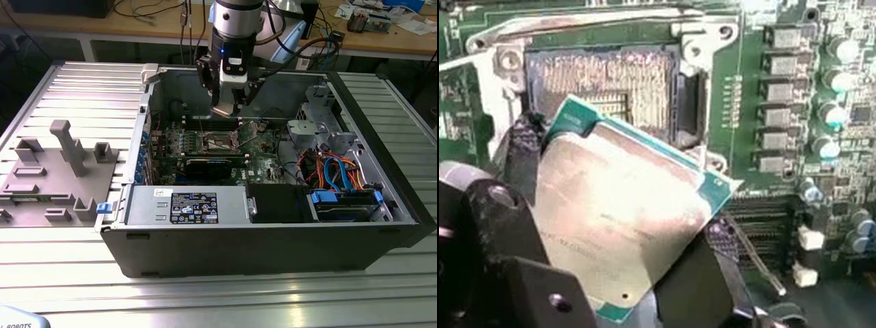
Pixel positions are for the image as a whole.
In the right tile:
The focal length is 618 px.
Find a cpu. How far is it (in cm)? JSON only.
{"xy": [621, 204], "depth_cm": 14.1}
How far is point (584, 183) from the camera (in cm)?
13.9
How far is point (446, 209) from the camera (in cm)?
11.7
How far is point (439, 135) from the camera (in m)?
0.26
